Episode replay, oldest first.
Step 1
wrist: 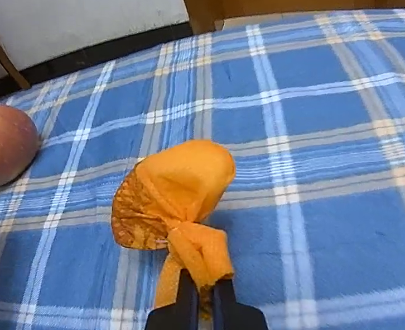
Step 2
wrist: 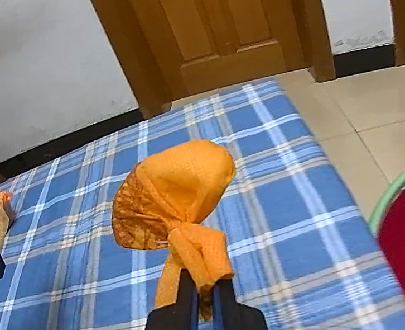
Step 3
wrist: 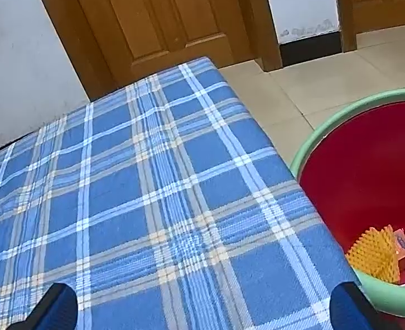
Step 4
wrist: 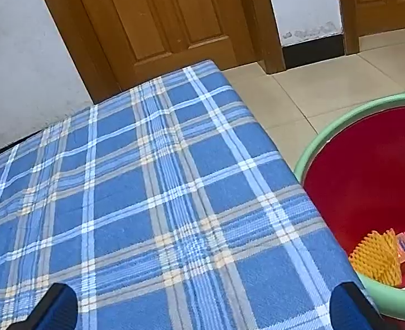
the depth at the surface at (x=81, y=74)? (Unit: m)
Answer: The z-distance from the camera to the surface at (x=81, y=74) is 1.593 meters.
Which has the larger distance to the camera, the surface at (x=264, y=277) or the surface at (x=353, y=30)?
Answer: Between the surface at (x=264, y=277) and the surface at (x=353, y=30), the object deeper in the scene is the surface at (x=353, y=30).
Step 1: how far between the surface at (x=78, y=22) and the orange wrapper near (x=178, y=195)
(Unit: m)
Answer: Taking depth into account, the surface at (x=78, y=22) and the orange wrapper near (x=178, y=195) are 1.654 meters apart.
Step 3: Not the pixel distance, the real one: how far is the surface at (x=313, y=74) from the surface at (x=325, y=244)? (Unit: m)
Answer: The distance from the surface at (x=313, y=74) to the surface at (x=325, y=244) is 1.529 meters.
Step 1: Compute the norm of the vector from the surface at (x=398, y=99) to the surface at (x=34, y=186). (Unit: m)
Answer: The distance separating the surface at (x=398, y=99) and the surface at (x=34, y=186) is roughly 0.274 meters.
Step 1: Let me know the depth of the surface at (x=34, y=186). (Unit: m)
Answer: The camera is separated from the surface at (x=34, y=186) by 0.247 meters.
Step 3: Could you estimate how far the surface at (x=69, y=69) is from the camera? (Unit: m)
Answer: In camera coordinates, the surface at (x=69, y=69) has a depth of 1.562 meters.
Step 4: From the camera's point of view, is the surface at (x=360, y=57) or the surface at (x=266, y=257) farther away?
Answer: Of the pair the surface at (x=266, y=257) and the surface at (x=360, y=57), the one farther out is the surface at (x=360, y=57).
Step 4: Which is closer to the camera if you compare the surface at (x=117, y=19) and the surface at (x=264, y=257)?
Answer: Between the surface at (x=117, y=19) and the surface at (x=264, y=257), the one that comes first in depth is the surface at (x=264, y=257).
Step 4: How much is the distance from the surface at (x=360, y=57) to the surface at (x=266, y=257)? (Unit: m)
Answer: The real-world distance between the surface at (x=360, y=57) and the surface at (x=266, y=257) is approximately 1.731 meters.
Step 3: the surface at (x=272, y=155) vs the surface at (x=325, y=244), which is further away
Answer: Out of the surface at (x=272, y=155) and the surface at (x=325, y=244), the one further from the camera is the surface at (x=272, y=155).
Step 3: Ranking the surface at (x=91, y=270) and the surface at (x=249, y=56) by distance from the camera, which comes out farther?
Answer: Ranking the surface at (x=91, y=270) and the surface at (x=249, y=56) by depth, the farther comes out as the surface at (x=249, y=56).
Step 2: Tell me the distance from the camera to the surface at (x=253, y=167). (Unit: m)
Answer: Measured from the camera, the surface at (x=253, y=167) is 0.326 meters away.
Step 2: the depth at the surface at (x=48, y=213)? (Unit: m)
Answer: The camera's distance to the surface at (x=48, y=213) comes out to 0.392 meters.
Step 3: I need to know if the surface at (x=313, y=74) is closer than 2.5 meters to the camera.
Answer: Yes.
